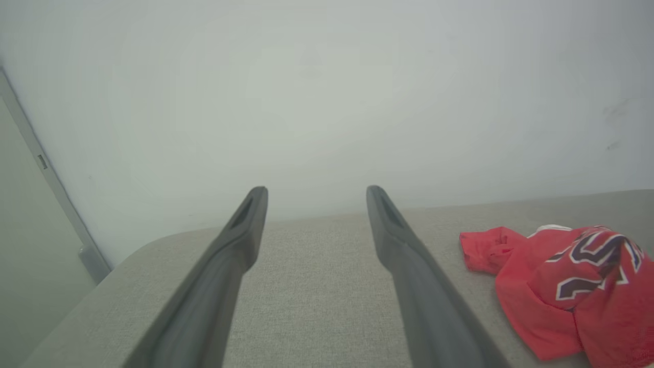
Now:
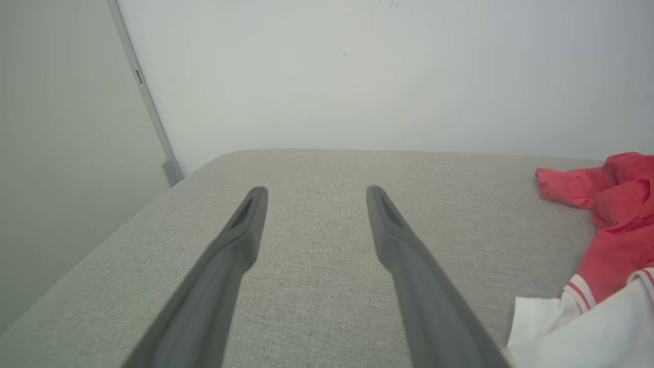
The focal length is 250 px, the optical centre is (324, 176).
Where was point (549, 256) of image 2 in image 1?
hidden
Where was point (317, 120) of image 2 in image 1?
[252, 187]
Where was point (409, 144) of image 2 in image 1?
[347, 200]
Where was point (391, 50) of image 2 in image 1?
[315, 116]
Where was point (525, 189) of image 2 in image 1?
[452, 259]
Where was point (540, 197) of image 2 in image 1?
[467, 269]
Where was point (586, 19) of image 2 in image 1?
[482, 75]
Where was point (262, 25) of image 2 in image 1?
[179, 100]
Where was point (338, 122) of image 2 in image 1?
[274, 187]
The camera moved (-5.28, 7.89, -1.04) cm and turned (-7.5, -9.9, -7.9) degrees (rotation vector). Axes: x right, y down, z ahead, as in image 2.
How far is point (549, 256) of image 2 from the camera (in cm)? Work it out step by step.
Same point in image 1: hidden, so can't triangulate
Depth by eye ≈ 22.8 cm
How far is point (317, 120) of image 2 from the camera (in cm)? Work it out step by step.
Same point in image 1: (252, 187)
Lens distortion: small
Without the rotation = (252, 187) rotated by (7.5, 9.9, 7.9) degrees = (298, 148)
Parallax in y = 148 - 120 = 28 px
Pixels from centre = 148 - 176 = -28 px
Depth = (focal length · move down - pixels from centre · move ahead) / parallax = (250 · 7.89 - (-28) · (-1.04)) / 28 = (1972.5 - 29.12) / 28 = 1943.38 / 28 = 69.4 cm
